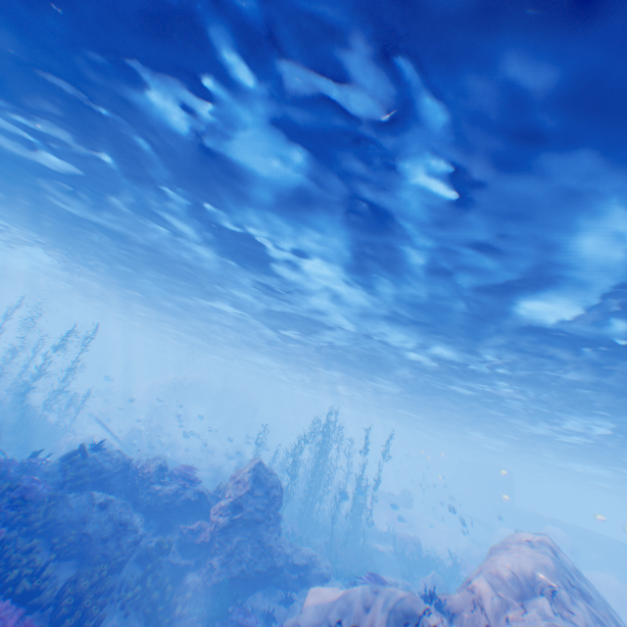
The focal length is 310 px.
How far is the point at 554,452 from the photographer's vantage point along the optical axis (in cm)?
3275

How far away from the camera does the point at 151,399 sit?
140 ft

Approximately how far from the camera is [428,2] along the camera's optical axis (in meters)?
4.87

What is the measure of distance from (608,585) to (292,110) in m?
35.6

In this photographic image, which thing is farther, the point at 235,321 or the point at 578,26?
the point at 235,321

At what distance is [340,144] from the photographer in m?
7.66

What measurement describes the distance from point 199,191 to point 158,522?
12659mm

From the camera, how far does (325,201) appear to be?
9.64 meters

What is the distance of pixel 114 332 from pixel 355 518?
66.6 metres

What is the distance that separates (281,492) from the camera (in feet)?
41.1

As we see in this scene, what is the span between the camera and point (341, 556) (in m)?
18.2

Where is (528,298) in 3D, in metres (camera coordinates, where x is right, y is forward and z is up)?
(7.38, 10.77, 0.52)

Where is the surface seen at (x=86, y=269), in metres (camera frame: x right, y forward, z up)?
(-19.30, 26.67, 3.71)

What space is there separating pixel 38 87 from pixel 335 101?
9106 millimetres

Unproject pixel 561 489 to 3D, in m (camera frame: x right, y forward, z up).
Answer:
(51.10, 64.50, -36.18)

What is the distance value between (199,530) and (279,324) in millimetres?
13578

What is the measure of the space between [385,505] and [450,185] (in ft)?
117

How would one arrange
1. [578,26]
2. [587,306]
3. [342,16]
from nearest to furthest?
[578,26] < [342,16] < [587,306]

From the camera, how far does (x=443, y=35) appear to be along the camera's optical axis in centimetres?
518

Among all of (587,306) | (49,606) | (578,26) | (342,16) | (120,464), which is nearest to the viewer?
(578,26)

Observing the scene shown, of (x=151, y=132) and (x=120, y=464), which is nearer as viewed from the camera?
(x=151, y=132)

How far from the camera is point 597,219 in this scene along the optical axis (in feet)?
23.9

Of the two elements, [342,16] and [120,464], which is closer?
[342,16]
